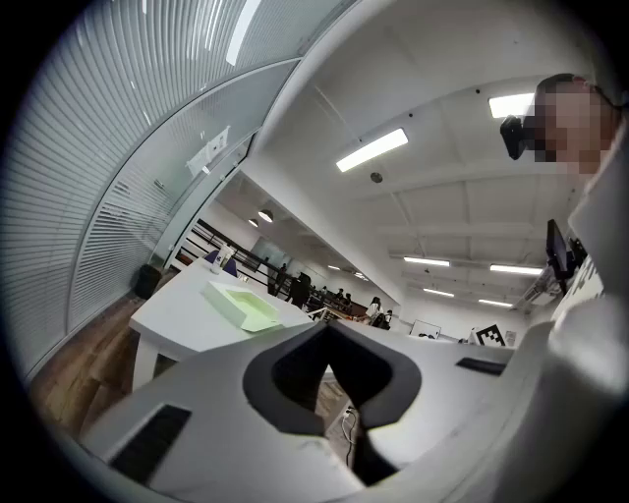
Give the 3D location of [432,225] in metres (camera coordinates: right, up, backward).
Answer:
(2.866, 0.577, -3.277)

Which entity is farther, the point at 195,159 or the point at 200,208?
the point at 200,208

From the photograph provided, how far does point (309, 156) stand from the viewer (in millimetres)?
3131

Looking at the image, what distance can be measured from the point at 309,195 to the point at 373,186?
1.536 m

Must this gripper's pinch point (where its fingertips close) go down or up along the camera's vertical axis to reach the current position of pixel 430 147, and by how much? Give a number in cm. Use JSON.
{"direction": "up", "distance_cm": 171.1}

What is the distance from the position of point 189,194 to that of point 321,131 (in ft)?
8.219

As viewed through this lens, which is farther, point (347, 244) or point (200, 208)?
point (347, 244)

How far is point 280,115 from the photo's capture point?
64.91 inches

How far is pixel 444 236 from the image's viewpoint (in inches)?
130.19

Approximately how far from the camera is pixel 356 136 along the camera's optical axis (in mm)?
2268

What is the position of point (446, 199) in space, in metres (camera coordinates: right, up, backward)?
(2.628, 1.010, -2.489)

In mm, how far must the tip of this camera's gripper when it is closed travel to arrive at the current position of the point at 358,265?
4431

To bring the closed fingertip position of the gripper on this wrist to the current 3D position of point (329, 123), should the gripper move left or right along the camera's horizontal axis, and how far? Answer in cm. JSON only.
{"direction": "right", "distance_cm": 13.8}

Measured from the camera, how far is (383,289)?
17.623ft

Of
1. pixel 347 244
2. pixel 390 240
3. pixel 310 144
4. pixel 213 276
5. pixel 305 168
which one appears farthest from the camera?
pixel 390 240

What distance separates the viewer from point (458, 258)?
361.7cm

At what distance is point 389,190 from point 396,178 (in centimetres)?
35.9

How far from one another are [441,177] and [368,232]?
2736 millimetres

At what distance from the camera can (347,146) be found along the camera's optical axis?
254.4 centimetres

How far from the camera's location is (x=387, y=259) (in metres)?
5.500

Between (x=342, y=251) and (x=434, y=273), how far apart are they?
3.911 meters

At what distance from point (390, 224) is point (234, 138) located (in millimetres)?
4170

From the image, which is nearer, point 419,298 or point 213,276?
point 213,276

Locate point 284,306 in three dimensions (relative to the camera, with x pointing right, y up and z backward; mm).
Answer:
(-326, -514, -1233)

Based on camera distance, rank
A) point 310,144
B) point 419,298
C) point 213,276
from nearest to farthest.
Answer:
point 213,276 < point 310,144 < point 419,298

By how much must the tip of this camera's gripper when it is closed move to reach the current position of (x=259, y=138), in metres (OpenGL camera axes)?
(-0.921, 1.685, -1.697)

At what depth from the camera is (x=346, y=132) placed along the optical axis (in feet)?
7.443
